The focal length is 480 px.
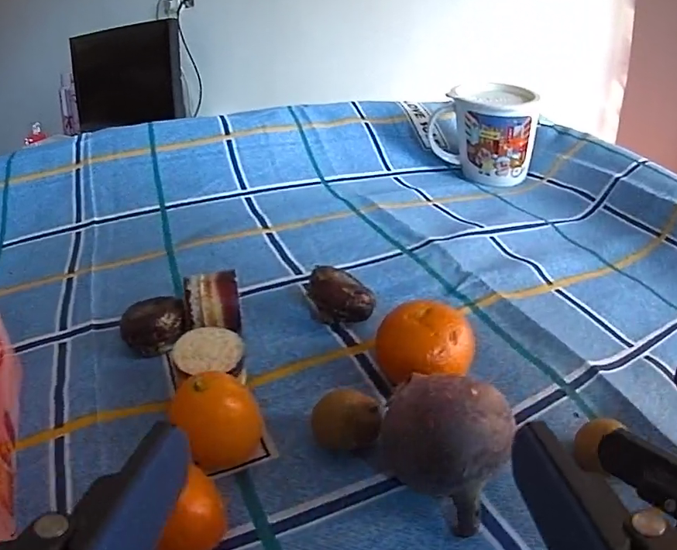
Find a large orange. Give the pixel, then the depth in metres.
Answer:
[425, 340], 0.206 metres

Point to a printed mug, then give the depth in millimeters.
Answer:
[494, 130], 443 millimeters

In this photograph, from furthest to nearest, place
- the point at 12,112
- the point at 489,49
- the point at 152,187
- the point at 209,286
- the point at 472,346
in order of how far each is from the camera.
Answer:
1. the point at 12,112
2. the point at 489,49
3. the point at 152,187
4. the point at 209,286
5. the point at 472,346

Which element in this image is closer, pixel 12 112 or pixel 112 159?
pixel 112 159

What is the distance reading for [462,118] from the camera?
46.1cm

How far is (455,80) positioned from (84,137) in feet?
3.325

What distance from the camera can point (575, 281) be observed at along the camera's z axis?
31.2cm

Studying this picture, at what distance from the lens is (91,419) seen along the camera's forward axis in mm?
193

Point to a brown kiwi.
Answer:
(348,417)

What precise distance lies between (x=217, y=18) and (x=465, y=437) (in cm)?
172.8

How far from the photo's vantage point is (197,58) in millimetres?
1605

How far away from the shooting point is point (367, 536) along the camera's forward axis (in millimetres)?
152

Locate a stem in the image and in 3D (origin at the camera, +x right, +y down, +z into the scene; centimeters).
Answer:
[465,512], at (4.6, 8.5, 15.2)

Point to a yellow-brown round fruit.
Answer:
[592,443]

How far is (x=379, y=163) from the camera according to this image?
1.622 feet

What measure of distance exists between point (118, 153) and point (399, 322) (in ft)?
1.147

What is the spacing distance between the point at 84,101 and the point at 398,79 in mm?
1466

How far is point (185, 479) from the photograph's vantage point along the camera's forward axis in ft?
0.344

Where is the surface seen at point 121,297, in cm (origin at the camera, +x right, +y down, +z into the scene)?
(-13.9, 1.3, 28.2)

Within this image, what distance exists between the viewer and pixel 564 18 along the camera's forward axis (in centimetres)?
93.3

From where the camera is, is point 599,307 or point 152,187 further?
point 152,187

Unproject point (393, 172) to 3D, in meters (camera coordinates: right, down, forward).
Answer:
(0.057, -0.109, 0.492)
